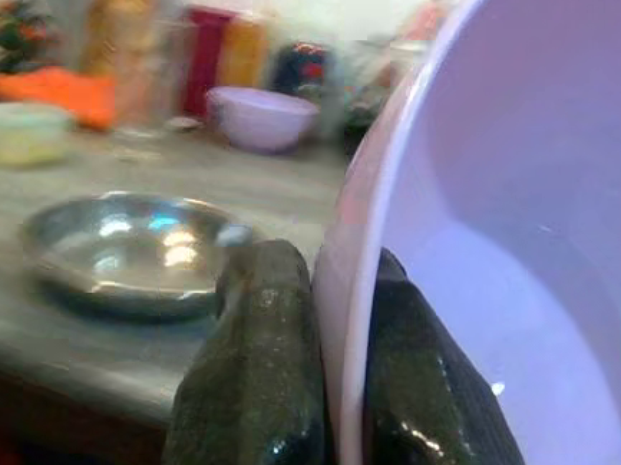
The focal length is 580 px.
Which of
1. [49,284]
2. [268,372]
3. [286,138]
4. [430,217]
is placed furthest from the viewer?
[286,138]

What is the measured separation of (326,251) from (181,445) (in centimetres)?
3.2

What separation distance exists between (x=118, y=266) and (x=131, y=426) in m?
0.12

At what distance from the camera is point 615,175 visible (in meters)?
0.13

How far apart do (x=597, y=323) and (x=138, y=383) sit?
21.0 centimetres

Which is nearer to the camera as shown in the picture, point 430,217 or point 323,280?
point 323,280

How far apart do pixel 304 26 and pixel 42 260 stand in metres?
0.64

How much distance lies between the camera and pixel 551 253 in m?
0.14

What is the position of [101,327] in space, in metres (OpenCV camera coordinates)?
(-0.116, 0.053, 0.312)

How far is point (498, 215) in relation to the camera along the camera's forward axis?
13.1 cm

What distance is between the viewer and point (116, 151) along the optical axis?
60.4 cm

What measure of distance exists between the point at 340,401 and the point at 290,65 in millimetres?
810

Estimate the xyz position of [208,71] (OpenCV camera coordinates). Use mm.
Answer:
(-145, -230, 821)

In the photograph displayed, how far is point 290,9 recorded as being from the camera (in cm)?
88.4

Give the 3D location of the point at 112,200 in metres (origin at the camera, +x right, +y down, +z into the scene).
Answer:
(-0.140, -0.023, 0.400)

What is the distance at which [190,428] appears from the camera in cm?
5.7

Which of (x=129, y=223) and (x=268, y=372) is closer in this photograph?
(x=268, y=372)

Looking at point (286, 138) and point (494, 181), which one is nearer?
point (494, 181)

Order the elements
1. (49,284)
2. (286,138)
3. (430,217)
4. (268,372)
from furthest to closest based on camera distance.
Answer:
1. (286,138)
2. (49,284)
3. (430,217)
4. (268,372)

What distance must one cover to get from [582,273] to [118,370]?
8.74 inches

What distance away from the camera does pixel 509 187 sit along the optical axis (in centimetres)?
12.9

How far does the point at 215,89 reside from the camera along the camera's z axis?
0.77 m

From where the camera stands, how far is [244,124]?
0.72 meters
